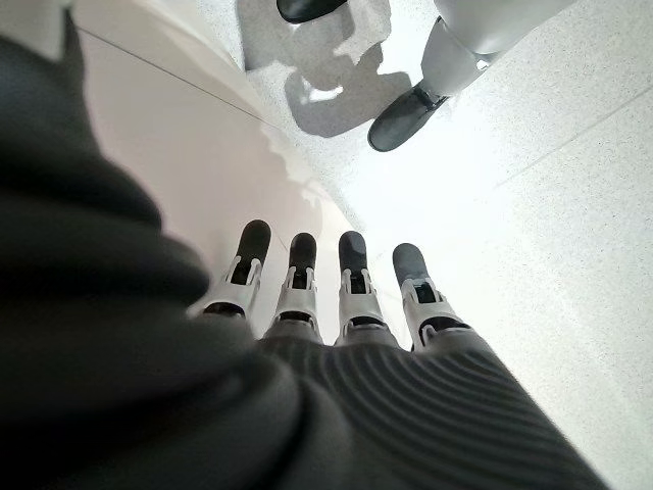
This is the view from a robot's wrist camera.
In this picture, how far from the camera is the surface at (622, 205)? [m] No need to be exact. The depth is 0.50m.
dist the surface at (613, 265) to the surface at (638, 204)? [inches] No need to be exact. Around 4in, point to point.
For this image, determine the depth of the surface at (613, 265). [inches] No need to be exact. I'd estimate 21in.
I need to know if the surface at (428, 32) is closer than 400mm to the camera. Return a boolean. false
